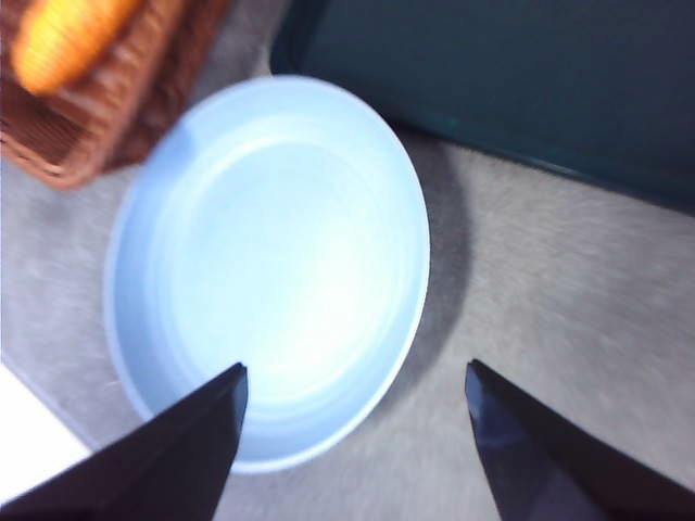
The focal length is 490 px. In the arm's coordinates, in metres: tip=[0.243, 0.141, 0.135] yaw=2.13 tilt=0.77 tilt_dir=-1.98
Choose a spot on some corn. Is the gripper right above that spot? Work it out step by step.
Corn: at (64, 38)
Where the gripper would land: (473, 378)
Offset right in the image: about -0.243 m
Offset up in the image: about 0.216 m
Image right, in the arm's axes = (cos(yaw), sin(yaw)) = (cos(2.13), sin(2.13)) = (-0.531, 0.848)
Image up, in the arm's axes = (-sin(yaw), cos(yaw)) = (-0.848, -0.531)
Move = offset right * image right + offset up * image up = -0.243 * (-0.531, 0.848) + 0.216 * (-0.848, -0.531) = (-0.054, -0.321) m
Goal = tip + move = (0.243, 0.141) + (-0.054, -0.321) = (0.189, -0.180) m
Length of the move = sqrt((-0.054)^2 + (-0.321)^2) = 0.326 m
Lined up (within 0.02 m)? 0.326 >= 0.02, so no
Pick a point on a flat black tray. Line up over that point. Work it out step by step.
Flat black tray: at (521, 76)
Where the gripper would land: (473, 378)
Offset right in the image: about 0.031 m
Offset up in the image: about 0.136 m
Image right, in the arm's axes = (cos(yaw), sin(yaw)) = (cos(2.13), sin(2.13)) = (-0.531, 0.848)
Image up, in the arm's axes = (-sin(yaw), cos(yaw)) = (-0.848, -0.531)
Move = offset right * image right + offset up * image up = 0.031 * (-0.531, 0.848) + 0.136 * (-0.848, -0.531) = (-0.132, -0.046) m
Goal = tip + move = (0.243, 0.141) + (-0.132, -0.046) = (0.111, 0.095) m
Length of the move = sqrt((-0.132)^2 + (-0.046)^2) = 0.140 m
Lined up before moving (within 0.02 m)? 0.140 >= 0.02, so no
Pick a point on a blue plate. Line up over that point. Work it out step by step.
Blue plate: at (272, 272)
Where the gripper would land: (473, 378)
Offset right in the image: about -0.108 m
Offset up in the image: about 0.056 m
Image right, in the arm's axes = (cos(yaw), sin(yaw)) = (cos(2.13), sin(2.13)) = (-0.531, 0.848)
Image up, in the arm's axes = (-sin(yaw), cos(yaw)) = (-0.848, -0.531)
Move = offset right * image right + offset up * image up = -0.108 * (-0.531, 0.848) + 0.056 * (-0.848, -0.531) = (0.010, -0.121) m
Goal = tip + move = (0.243, 0.141) + (0.010, -0.121) = (0.253, 0.020) m
Length of the move = sqrt(0.010^2 + (-0.121)^2) = 0.121 m
Lined up before moving (within 0.02 m)? 0.121 >= 0.02, so no
